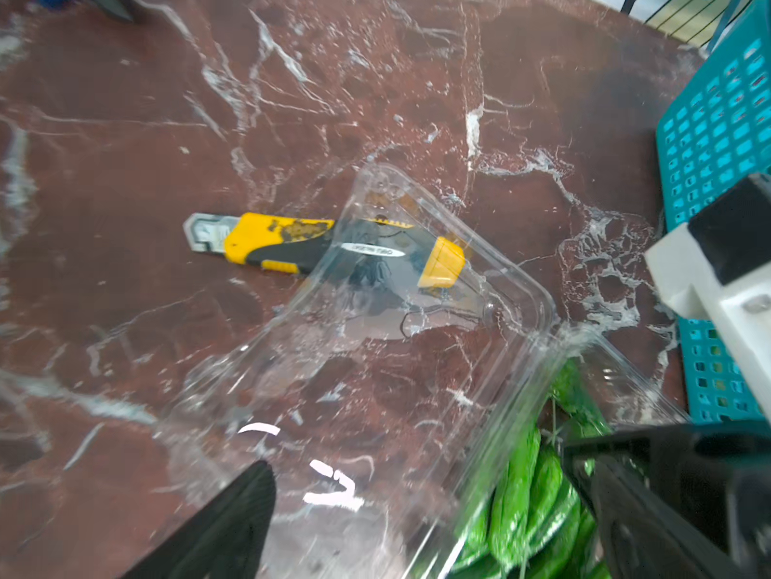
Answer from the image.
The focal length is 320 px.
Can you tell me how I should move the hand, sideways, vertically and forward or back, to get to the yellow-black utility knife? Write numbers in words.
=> Left by eight centimetres, then up by three centimetres, then forward by eleven centimetres.
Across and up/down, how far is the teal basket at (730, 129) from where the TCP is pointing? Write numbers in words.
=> Right by nineteen centimetres, then up by eight centimetres.
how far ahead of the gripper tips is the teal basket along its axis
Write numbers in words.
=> Seventeen centimetres.
